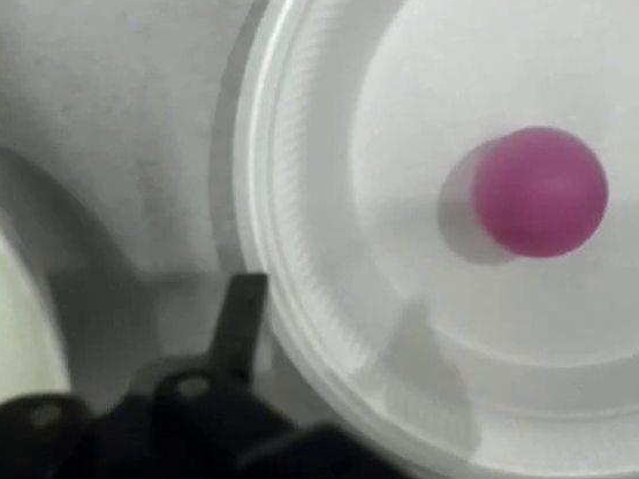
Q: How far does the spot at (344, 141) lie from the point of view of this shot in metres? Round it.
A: Close to 0.26 meters.
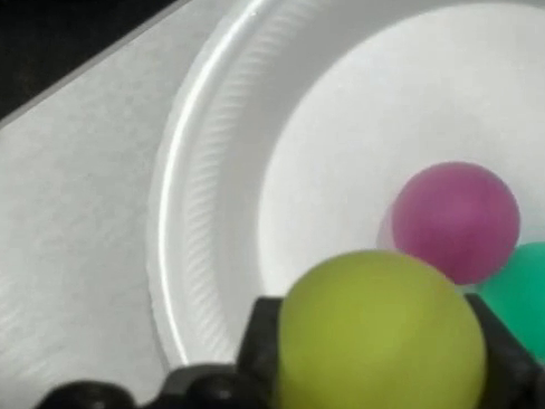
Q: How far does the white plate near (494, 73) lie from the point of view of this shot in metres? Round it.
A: Close to 0.29 meters.
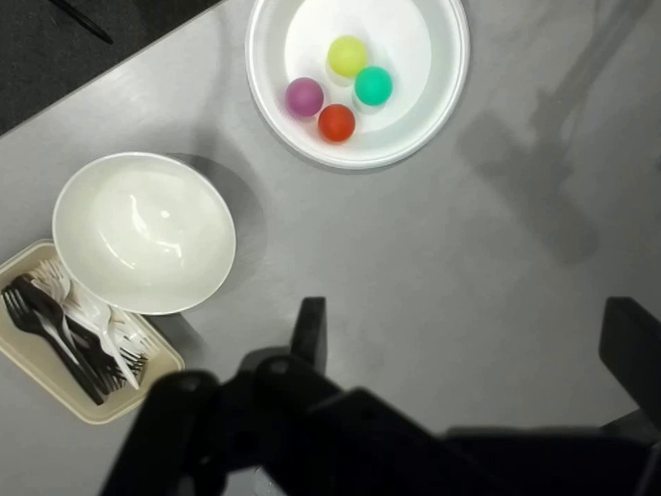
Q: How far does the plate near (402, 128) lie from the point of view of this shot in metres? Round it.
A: Close to 0.56 meters.
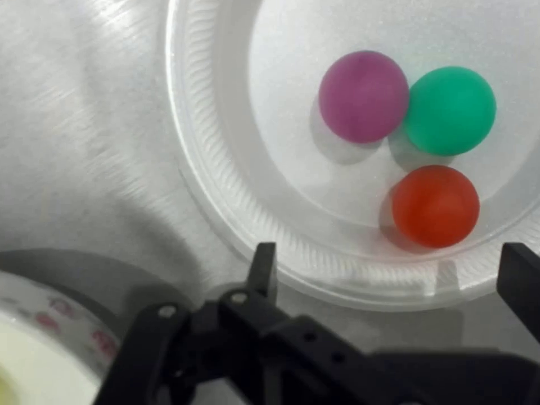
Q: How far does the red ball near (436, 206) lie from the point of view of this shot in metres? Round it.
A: Close to 0.18 meters.
